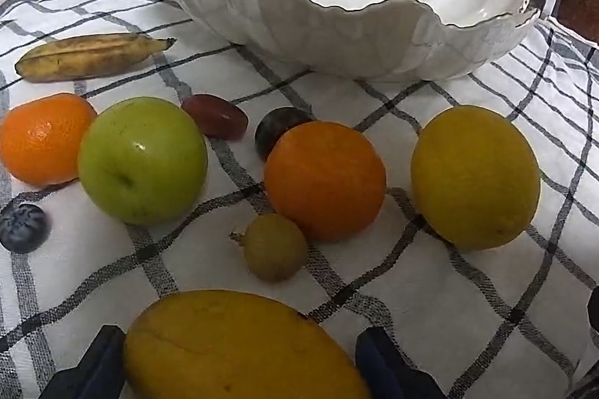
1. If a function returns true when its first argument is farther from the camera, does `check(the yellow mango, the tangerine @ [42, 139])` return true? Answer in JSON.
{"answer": "no"}
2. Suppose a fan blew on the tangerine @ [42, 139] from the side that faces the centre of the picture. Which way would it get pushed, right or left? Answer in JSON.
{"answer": "left"}
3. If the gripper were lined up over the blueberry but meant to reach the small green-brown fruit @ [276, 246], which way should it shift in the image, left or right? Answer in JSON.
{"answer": "right"}
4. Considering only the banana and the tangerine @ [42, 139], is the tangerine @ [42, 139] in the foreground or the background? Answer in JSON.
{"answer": "the foreground"}
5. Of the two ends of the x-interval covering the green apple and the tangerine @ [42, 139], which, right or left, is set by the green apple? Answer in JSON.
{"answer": "right"}
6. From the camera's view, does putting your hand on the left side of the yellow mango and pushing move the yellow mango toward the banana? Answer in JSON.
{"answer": "no"}
